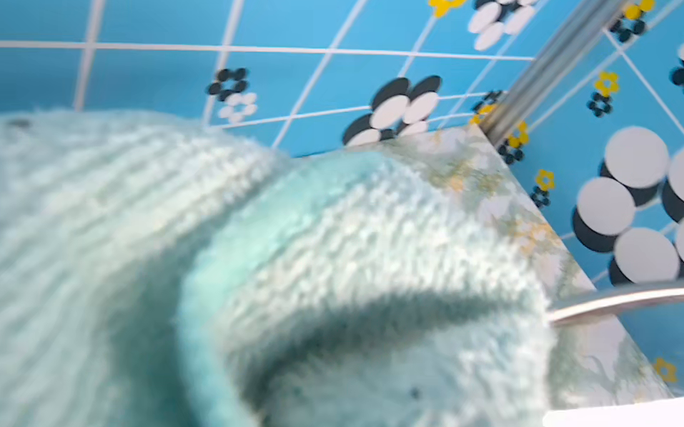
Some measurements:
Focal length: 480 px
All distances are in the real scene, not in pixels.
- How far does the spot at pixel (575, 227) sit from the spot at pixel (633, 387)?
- 0.221 m.
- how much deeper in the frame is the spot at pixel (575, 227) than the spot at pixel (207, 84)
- 0.357 m.
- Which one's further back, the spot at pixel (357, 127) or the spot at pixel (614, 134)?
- The spot at pixel (614, 134).
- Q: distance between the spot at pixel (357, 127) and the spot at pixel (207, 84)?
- 0.224 m.
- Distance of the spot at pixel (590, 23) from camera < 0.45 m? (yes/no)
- No.
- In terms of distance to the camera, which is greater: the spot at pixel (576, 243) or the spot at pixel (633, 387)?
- The spot at pixel (576, 243).
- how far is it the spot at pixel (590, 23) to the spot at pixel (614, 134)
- 0.151 m.
